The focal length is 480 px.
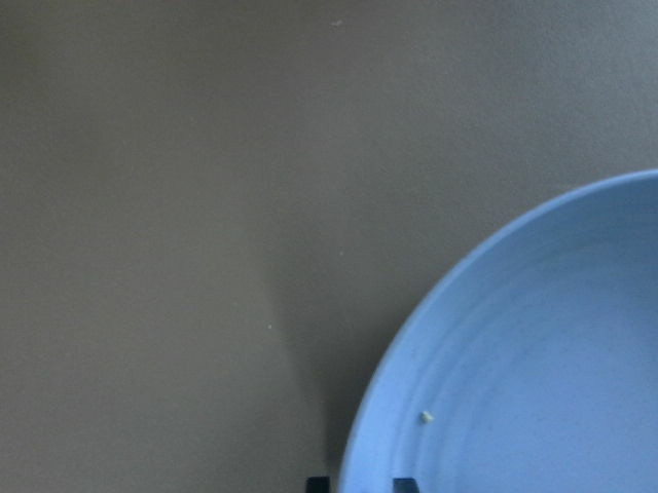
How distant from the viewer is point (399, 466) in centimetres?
16.3

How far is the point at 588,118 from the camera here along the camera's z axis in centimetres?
17.8

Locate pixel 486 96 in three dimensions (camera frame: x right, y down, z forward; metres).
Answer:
(0.058, -0.056, 0.175)

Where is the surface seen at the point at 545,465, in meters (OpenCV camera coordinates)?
(0.077, 0.077, 0.170)

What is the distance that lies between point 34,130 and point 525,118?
0.17 m

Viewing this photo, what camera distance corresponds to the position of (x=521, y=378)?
171 millimetres

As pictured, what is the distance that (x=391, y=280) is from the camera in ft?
0.56

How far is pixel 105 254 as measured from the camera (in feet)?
0.54

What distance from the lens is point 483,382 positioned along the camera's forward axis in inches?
6.70

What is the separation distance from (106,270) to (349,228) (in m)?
0.09

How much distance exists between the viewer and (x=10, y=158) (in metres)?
0.16

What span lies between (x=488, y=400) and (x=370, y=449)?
0.151 ft

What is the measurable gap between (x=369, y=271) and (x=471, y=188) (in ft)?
0.16

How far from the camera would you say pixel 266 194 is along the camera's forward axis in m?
0.17

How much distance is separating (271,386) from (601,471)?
121mm

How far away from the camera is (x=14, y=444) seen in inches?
6.41

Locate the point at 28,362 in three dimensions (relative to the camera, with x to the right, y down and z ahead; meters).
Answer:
(-0.103, 0.039, 0.163)

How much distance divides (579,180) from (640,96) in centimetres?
4.0
